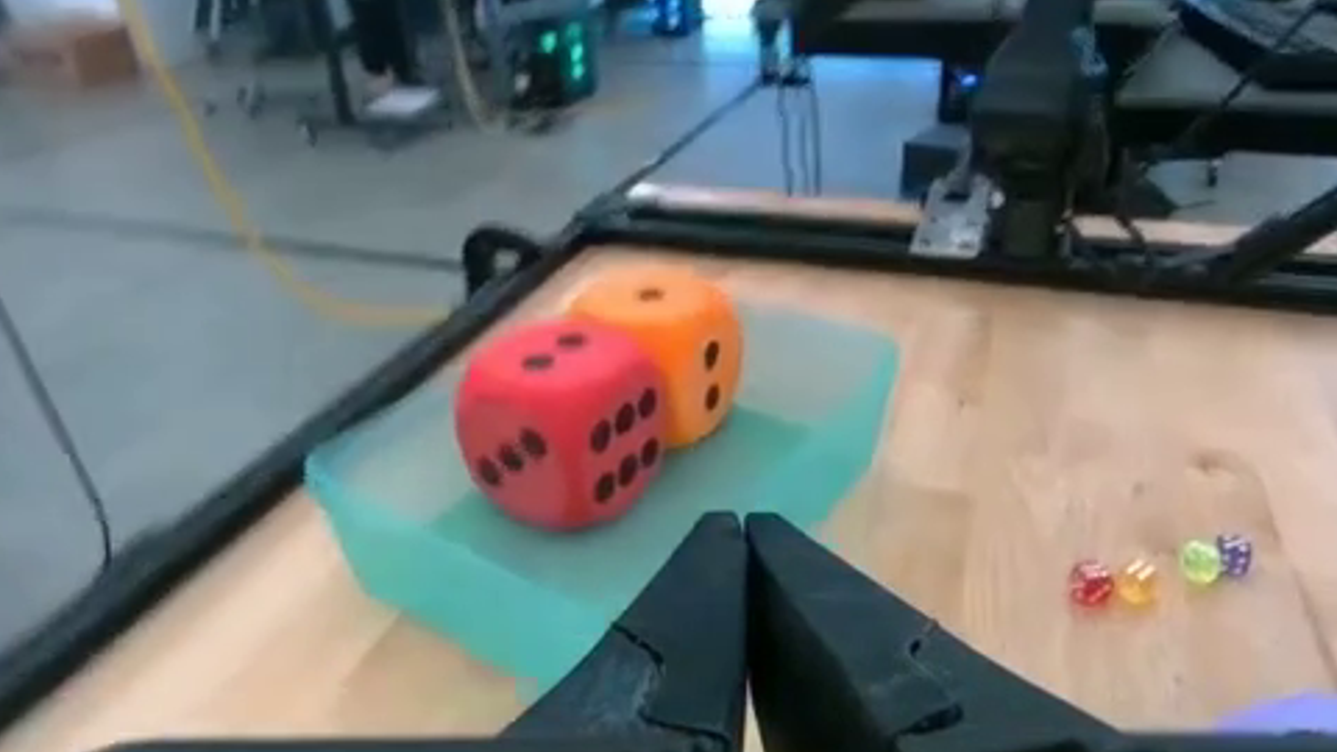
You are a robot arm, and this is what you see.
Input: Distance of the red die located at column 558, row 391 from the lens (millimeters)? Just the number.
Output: 414
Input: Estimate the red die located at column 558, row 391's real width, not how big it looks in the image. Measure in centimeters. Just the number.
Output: 10.3
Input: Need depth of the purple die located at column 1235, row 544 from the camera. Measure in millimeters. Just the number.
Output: 406
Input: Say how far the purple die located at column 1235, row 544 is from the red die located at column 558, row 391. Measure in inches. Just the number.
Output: 12.4
